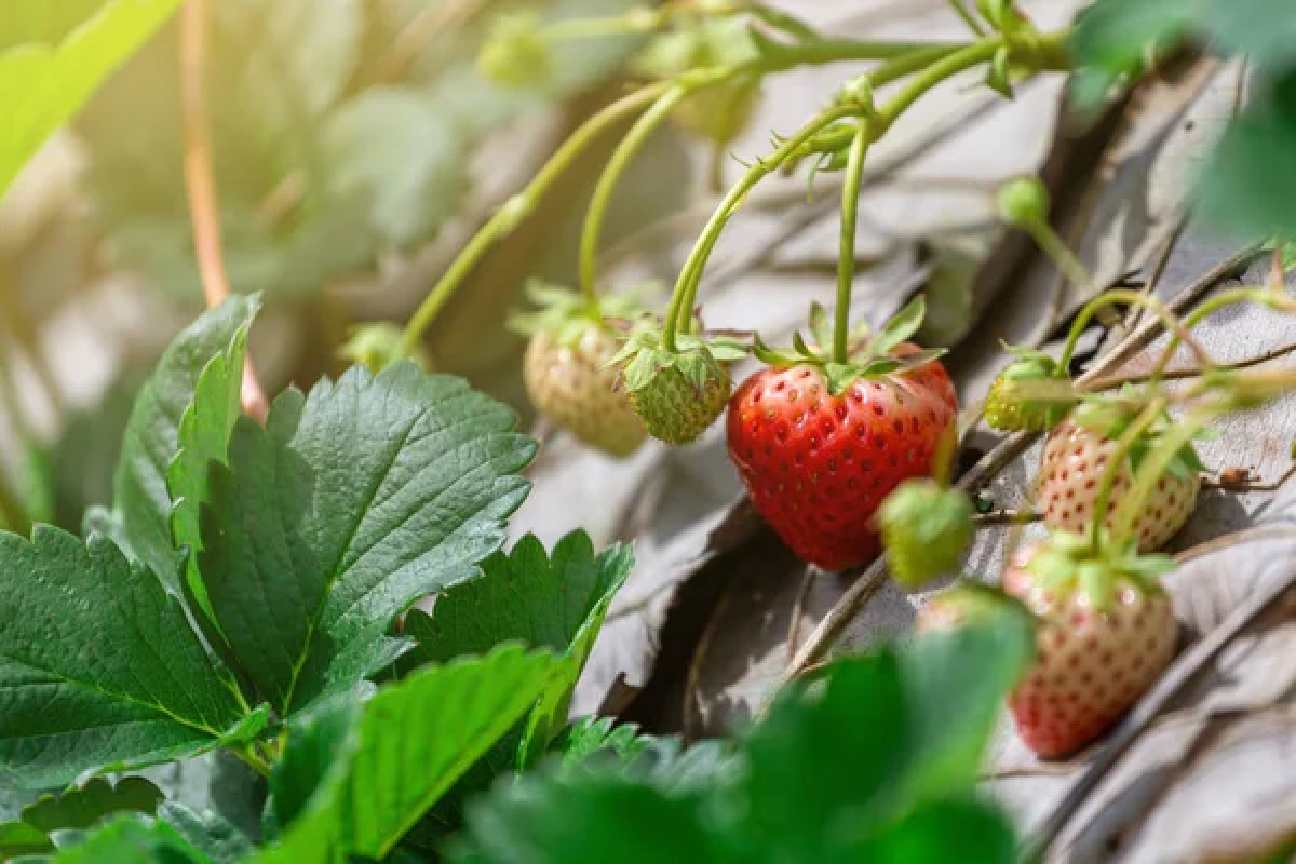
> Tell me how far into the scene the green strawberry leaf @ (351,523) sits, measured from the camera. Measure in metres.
0.300
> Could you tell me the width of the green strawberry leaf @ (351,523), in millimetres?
48
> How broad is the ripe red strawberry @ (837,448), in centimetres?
3.2
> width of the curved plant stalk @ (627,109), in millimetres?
3
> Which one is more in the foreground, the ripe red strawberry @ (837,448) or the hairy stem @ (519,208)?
ripe red strawberry
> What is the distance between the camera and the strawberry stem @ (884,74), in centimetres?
32.5
